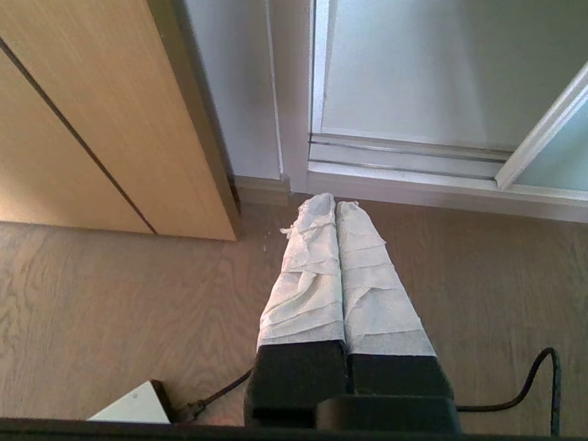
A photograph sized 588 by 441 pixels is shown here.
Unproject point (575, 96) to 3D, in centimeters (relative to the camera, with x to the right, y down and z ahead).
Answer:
(36.4, -16.0, 51.3)

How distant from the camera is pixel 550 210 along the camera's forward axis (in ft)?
2.536

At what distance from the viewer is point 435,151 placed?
0.784 metres

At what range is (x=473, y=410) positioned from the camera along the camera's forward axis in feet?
2.054

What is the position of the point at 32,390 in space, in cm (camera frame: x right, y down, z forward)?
(-42.6, 27.7, 64.2)

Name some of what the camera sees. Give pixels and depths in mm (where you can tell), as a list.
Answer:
- white box [136,404]: 598 mm
- black cable [531,379]
- beige wooden cabinet [54,123]: 462 mm

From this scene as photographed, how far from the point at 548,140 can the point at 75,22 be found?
0.617 meters

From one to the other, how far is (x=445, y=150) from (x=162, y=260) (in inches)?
23.06

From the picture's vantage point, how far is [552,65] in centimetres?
85.6

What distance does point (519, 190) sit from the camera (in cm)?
75.0

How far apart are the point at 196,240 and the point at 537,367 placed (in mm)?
634

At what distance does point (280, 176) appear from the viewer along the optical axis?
2.464ft

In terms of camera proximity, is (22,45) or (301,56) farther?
(301,56)

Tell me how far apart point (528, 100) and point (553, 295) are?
0.399 metres

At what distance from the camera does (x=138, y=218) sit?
686 millimetres

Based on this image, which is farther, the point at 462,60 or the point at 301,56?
the point at 462,60

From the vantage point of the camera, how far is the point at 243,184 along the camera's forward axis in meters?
0.762
